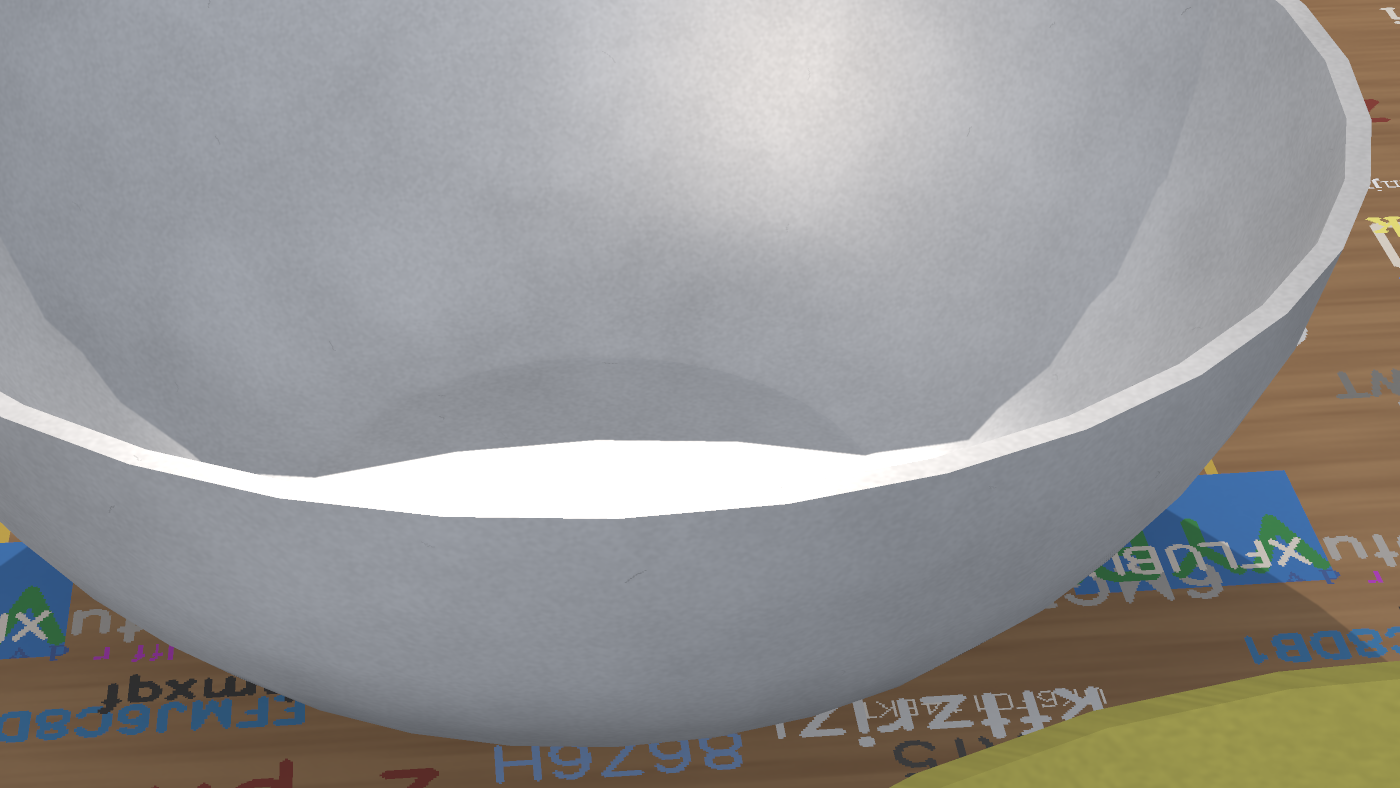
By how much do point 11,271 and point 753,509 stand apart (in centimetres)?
14.8

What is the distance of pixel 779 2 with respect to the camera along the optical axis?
1.476ft

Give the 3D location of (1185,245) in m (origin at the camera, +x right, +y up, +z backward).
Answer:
(0.065, 0.020, -0.397)

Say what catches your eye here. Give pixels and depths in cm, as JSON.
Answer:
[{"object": "bowl", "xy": [638, 329], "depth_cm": 44.0}]

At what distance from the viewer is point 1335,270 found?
46.6 centimetres

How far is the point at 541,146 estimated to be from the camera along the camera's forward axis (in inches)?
17.78

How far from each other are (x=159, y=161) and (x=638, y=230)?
7.3cm

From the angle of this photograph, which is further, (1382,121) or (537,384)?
(1382,121)

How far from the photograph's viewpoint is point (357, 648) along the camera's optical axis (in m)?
0.31

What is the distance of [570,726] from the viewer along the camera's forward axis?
32.4 centimetres

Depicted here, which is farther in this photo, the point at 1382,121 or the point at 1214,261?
the point at 1382,121

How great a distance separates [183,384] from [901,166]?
11.1 cm

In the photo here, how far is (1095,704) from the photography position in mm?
372

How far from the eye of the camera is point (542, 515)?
287mm

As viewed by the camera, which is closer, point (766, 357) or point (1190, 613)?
point (1190, 613)

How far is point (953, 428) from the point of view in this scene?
16.28 inches

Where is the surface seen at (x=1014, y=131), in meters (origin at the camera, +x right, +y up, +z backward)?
(0.046, 0.038, -0.430)

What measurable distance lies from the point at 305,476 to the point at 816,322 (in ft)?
0.26
